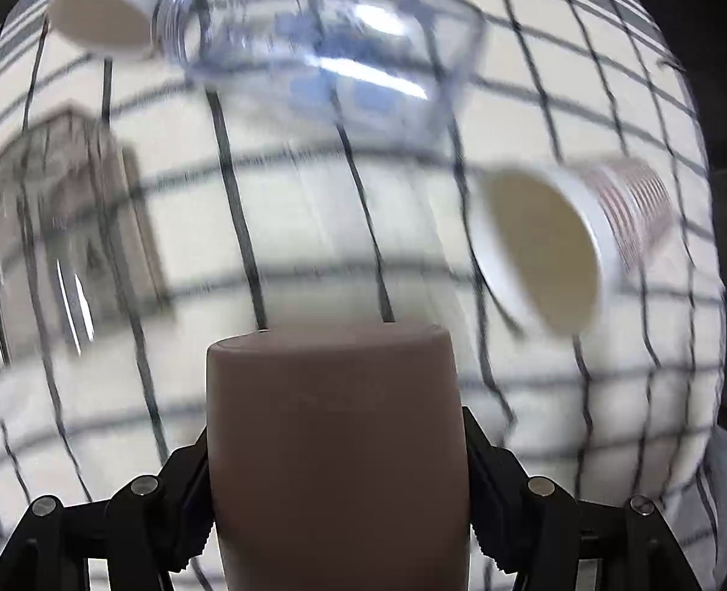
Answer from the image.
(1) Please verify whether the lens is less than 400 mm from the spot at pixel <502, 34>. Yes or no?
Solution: Yes
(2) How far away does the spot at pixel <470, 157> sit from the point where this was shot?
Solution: Around 163 mm
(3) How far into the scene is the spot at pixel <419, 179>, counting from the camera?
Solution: Around 159 mm
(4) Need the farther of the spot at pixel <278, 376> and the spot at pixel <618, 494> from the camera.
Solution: The spot at pixel <618, 494>
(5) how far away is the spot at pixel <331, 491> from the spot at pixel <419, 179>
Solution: Around 133 mm
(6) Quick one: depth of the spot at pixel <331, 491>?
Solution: Around 65 mm
